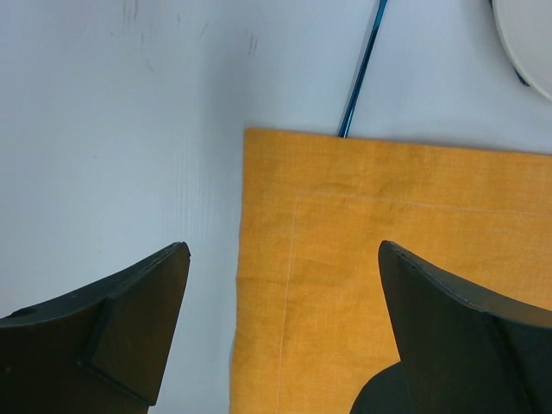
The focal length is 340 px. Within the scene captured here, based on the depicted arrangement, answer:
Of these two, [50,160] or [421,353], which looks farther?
[50,160]

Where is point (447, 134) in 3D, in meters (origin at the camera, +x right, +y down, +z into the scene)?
(0.126, -0.055, 0.253)

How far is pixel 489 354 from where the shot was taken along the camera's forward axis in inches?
2.67

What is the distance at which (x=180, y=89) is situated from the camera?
0.843ft

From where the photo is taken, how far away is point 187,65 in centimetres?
25.2

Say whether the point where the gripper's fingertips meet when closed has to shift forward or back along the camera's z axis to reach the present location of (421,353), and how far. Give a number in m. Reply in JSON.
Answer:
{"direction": "back", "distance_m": 0.047}

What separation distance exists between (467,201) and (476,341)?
21.9cm

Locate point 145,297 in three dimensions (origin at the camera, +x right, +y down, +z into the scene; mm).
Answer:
(-42, 28, 103)

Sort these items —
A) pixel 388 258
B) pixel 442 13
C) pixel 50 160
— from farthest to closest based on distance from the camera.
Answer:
pixel 50 160, pixel 442 13, pixel 388 258

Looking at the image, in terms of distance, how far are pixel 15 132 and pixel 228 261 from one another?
0.675 ft

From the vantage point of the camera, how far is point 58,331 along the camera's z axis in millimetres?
64

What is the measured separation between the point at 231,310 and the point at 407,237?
0.546ft

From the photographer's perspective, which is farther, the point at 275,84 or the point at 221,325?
the point at 221,325

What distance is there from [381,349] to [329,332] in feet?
0.167

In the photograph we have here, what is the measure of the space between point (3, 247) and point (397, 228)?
350 millimetres

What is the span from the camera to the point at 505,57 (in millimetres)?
236

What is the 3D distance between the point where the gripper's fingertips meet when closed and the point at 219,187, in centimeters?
14.1

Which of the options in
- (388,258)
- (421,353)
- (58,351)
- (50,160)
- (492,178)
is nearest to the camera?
(58,351)

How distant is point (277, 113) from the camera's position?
0.257m

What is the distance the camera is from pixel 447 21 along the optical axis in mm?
233

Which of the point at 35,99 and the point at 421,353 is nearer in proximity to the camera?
the point at 421,353

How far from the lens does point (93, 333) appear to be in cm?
7.6

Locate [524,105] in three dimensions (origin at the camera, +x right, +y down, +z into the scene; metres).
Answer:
(0.179, -0.075, 0.244)

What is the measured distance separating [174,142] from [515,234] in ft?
0.929

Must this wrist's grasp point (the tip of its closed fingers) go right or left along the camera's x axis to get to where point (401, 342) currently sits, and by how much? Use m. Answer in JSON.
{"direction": "right", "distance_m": 0.042}

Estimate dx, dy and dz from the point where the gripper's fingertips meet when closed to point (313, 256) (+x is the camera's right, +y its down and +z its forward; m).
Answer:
(0.027, 0.022, 0.134)

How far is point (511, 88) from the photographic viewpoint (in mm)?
241
